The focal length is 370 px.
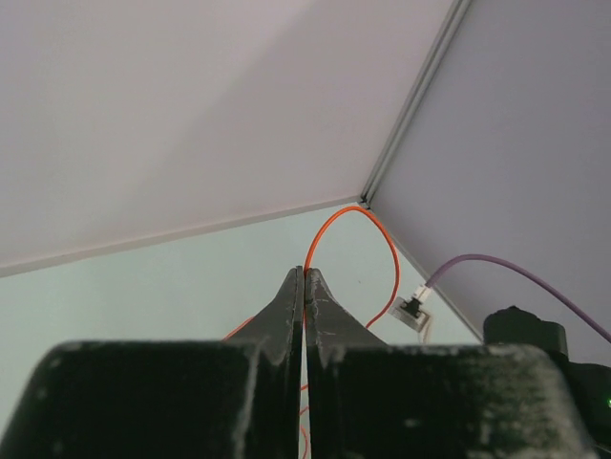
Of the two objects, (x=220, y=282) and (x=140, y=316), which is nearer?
(x=140, y=316)

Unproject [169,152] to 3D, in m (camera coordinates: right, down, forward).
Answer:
(-0.245, -0.140, 0.662)

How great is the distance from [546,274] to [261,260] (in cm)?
59.7

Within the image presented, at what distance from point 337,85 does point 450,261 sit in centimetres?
48.9

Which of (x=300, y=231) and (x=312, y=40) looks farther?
(x=300, y=231)

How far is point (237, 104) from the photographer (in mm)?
668

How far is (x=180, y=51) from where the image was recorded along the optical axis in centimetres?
55.2

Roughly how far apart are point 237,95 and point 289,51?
119 mm

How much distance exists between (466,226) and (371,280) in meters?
0.264

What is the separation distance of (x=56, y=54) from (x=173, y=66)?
5.86 inches

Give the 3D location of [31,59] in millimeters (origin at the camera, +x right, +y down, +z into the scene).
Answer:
(-348, -216, 466)

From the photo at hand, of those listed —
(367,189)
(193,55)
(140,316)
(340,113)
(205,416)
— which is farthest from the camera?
(367,189)

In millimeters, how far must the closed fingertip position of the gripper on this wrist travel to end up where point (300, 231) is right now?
767

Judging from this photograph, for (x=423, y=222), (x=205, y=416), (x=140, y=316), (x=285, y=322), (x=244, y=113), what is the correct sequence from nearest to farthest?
(x=205, y=416)
(x=285, y=322)
(x=140, y=316)
(x=244, y=113)
(x=423, y=222)

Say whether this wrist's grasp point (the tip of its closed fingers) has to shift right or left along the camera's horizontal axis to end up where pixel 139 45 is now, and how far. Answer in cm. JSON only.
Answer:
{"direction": "left", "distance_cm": 23.2}

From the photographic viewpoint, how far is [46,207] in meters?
0.613

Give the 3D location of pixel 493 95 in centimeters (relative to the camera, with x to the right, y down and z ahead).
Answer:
(39.1, -28.5, 77.3)

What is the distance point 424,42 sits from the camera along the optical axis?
31.84 inches

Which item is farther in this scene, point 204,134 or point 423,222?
point 423,222

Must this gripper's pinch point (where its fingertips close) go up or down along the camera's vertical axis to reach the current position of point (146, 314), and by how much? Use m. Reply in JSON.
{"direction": "down", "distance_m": 0.127}

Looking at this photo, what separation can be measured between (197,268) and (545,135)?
72.9 cm

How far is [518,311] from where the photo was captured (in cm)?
34.8

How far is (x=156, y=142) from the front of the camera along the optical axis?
2.084 feet

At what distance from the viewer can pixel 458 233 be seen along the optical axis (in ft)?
2.974

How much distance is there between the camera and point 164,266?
0.729 m

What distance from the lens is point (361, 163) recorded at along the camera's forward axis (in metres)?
1.007

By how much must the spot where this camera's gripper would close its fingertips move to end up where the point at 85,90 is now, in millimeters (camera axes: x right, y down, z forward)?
(-311, -216, 373)
